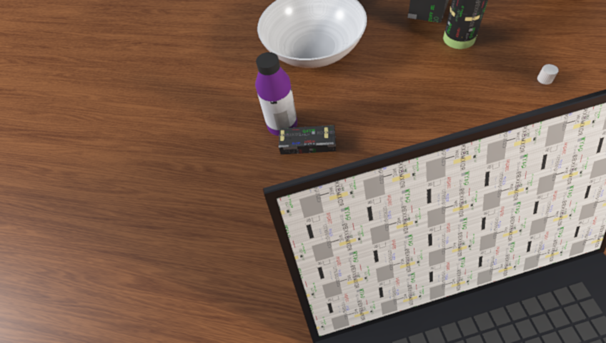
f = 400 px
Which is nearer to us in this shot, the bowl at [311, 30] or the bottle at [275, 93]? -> The bottle.
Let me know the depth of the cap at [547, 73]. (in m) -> 0.601 meters.
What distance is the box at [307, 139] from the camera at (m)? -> 0.582 meters.
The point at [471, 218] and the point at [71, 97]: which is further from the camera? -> The point at [71, 97].
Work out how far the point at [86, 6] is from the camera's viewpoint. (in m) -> 0.864 meters.
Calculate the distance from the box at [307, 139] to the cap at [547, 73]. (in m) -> 0.378 meters.
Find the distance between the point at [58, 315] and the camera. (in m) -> 0.502 meters.
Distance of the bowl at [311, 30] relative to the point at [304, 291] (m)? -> 0.511 meters.
